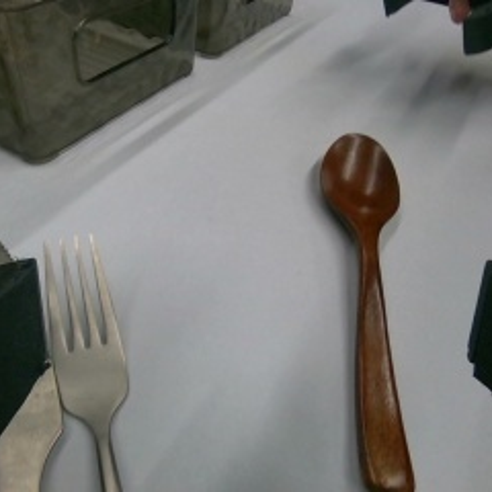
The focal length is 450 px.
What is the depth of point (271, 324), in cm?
17.9
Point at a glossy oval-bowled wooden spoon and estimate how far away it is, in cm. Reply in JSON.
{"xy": [357, 171], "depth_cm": 22.6}
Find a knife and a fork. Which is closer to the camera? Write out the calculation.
Knife: at (25, 443), depth ≈ 13.6 cm
Fork: at (91, 363), depth ≈ 15.8 cm
Depths: 13.6 < 15.8
Answer: knife
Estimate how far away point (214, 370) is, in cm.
16.3
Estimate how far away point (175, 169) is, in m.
0.241
